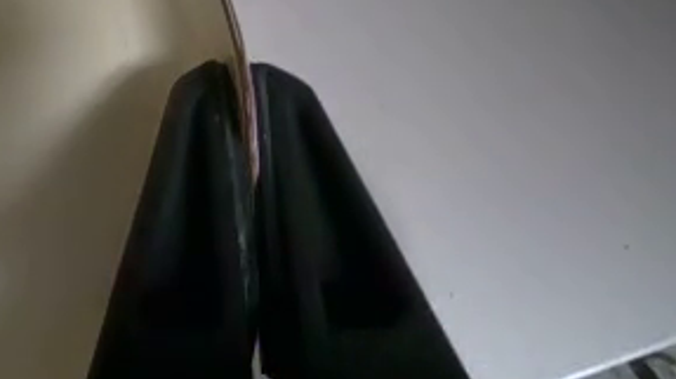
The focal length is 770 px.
how far is the surface at 660,76 from the surface at 76,318 in real life
Use metres.
Answer: 0.12m
Tell me how far it is between the surface at 566,264 and the surface at 488,354. Use metres.
Answer: 0.02m
How far does the surface at 5,321 lie from the point of view of this shot (metres)?
Answer: 0.14m
Report the depth value at the surface at 660,76. Use metres.
Answer: 0.16m
Depth estimate for the surface at 566,264, please. Use metres.
Answer: 0.15m
Estimate the camera's range to the surface at 76,318. Use metres.
Answer: 0.14m
Find the depth of the surface at 465,238. Use metres.
Answer: 0.15m
